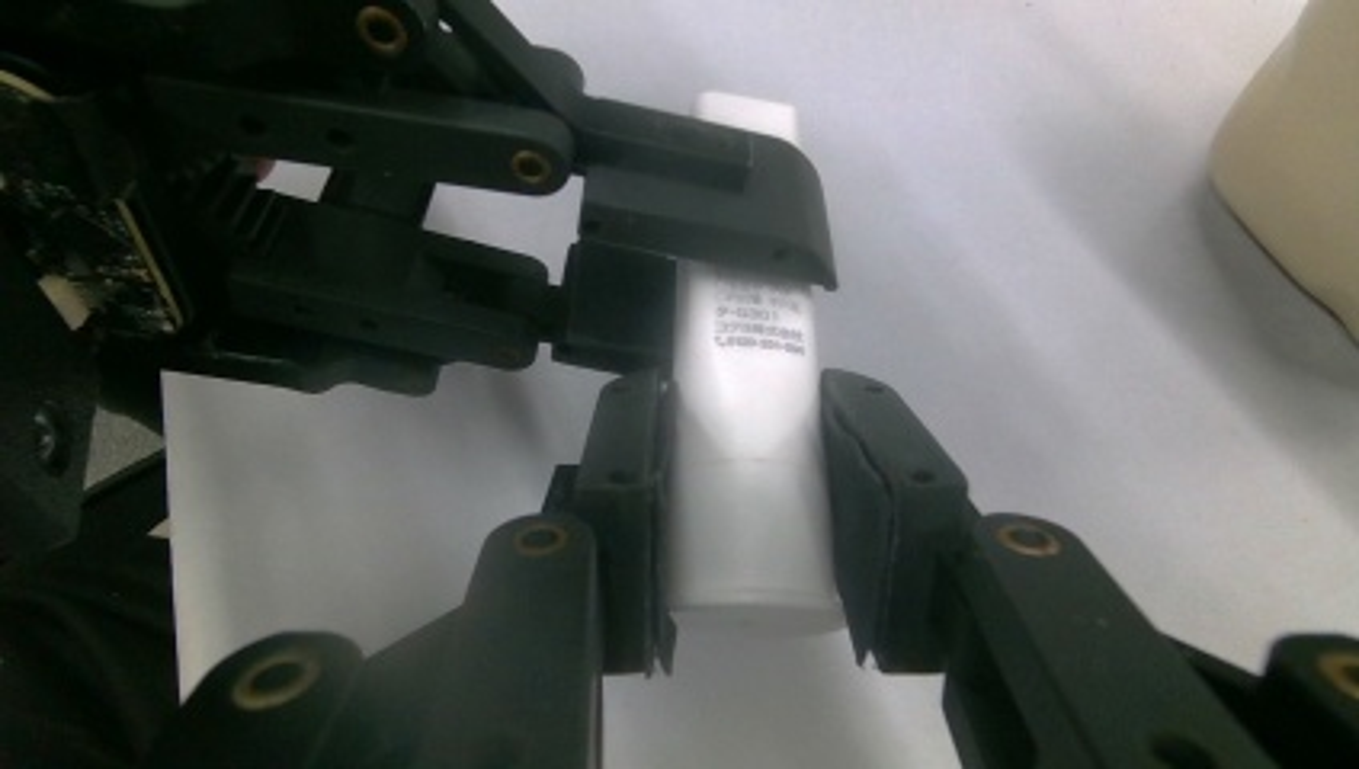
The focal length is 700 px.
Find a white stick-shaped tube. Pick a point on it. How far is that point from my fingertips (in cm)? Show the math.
Where the fingertips would meet: at (733, 424), depth ~ 11.2 cm
White stick-shaped tube: at (748, 530), depth ~ 7.5 cm
Forward = object depth - fingertip depth = 7.5 - 11.2 = -3.7 cm
Right of the fingertips ~ -0.1 cm
Down from the fingertips ~ 0.9 cm
Distance = sqrt(forward**2 + right**2 + down**2) = sqrt((-3.7)**2 + (-0.1)**2 + 0.9**2) = 3.8 cm
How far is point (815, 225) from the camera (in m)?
0.088
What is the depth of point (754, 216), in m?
0.084
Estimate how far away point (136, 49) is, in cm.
7.8
